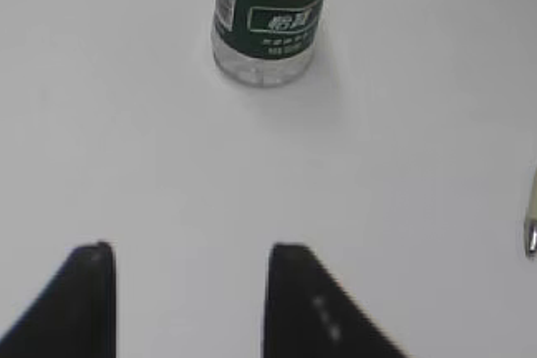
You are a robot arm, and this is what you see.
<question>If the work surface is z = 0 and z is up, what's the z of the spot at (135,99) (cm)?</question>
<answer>0.0</answer>
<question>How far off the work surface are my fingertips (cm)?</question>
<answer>22.5</answer>
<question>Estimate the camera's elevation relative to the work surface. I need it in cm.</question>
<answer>33.8</answer>
